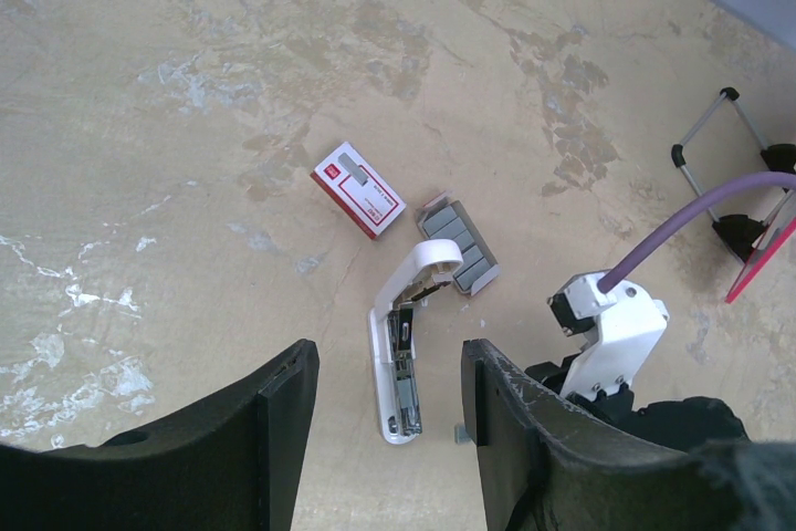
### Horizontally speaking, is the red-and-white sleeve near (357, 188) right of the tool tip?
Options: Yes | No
No

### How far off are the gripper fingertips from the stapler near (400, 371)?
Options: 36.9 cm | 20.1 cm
20.1 cm

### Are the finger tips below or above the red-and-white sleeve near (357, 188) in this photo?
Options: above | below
below

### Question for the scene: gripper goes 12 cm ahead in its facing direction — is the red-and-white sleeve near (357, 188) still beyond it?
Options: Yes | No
Yes

